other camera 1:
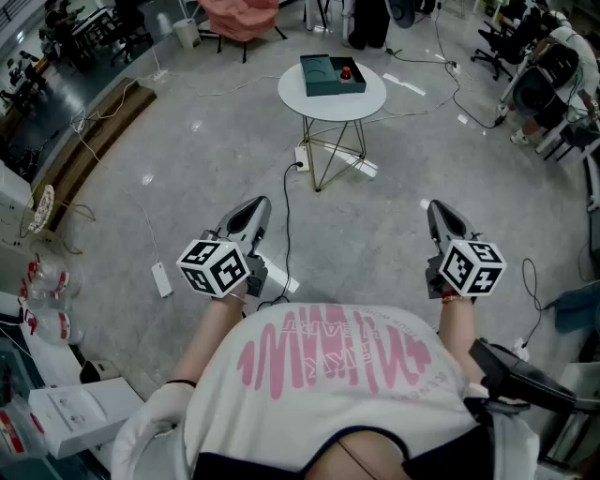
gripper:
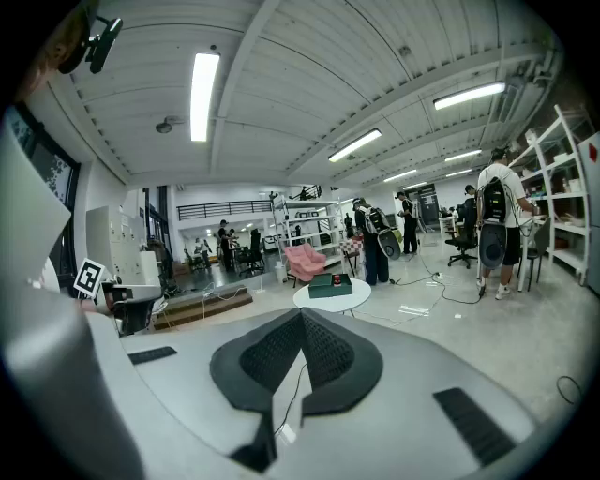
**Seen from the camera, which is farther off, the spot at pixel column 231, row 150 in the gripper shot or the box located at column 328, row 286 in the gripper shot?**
The spot at pixel column 231, row 150 in the gripper shot

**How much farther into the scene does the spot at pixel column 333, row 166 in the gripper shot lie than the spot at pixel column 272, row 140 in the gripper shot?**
1.65 m

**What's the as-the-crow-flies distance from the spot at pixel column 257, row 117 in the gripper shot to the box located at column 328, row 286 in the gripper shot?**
2.49 m

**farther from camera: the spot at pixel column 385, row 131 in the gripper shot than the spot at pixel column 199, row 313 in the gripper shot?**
Yep

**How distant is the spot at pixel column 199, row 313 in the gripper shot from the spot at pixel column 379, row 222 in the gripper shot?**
3.29 m

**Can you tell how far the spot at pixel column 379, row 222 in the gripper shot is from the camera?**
1.98 m

